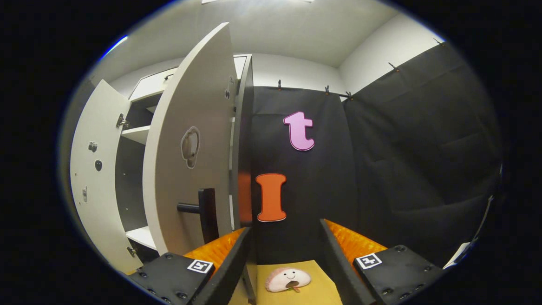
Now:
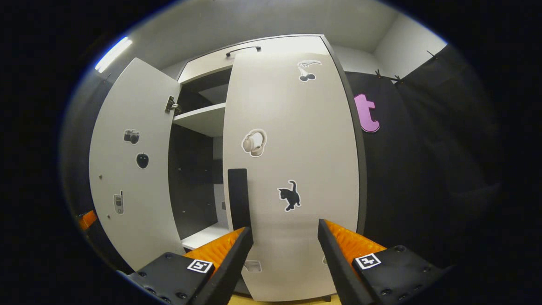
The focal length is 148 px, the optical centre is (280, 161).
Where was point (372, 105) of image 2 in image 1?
[309, 123]
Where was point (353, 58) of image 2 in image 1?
[315, 74]
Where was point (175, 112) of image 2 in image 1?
[123, 127]
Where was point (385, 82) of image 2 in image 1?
[332, 98]
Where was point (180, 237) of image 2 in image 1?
[125, 229]
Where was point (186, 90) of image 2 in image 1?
[134, 107]
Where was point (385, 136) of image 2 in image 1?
[319, 155]
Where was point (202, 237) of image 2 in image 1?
[140, 234]
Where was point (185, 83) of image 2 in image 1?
[134, 101]
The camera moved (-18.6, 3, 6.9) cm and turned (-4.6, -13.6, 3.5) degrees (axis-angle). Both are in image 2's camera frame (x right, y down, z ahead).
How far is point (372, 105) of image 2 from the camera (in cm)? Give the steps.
Match in image 1: (309, 123)
Lens distortion: too large to triangulate
Depth by eye ≈ 70.0 cm
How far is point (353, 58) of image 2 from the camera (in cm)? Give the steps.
Match in image 1: (315, 74)
Lens distortion: too large to triangulate
Depth by eye ≈ 111.0 cm
